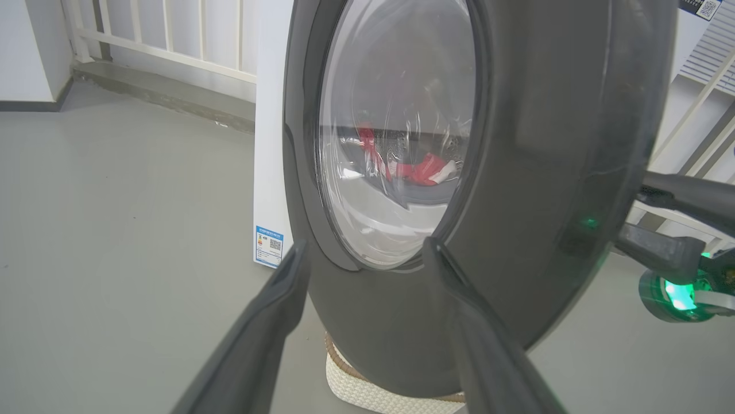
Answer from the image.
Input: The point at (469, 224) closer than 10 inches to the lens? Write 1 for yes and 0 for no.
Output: 1
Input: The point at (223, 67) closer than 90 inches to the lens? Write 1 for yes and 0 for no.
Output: 1
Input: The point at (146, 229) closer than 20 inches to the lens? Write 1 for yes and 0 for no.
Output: 0
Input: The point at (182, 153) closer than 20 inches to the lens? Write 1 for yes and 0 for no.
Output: 0
